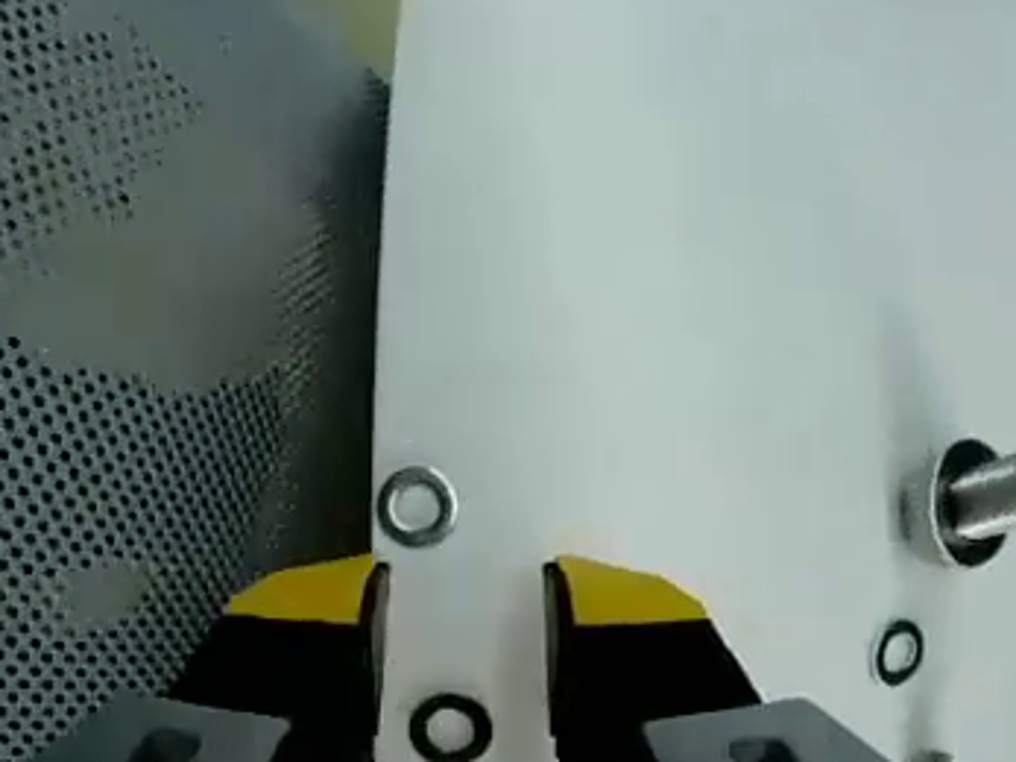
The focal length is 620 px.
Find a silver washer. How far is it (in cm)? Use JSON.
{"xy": [414, 505], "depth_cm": 14.2}
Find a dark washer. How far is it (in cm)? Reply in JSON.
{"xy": [452, 728], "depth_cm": 11.8}
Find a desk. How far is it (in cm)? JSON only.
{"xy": [718, 115], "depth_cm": 19.1}
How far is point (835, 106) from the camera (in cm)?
19.2
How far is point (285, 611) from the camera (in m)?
0.084
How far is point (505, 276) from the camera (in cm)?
16.8
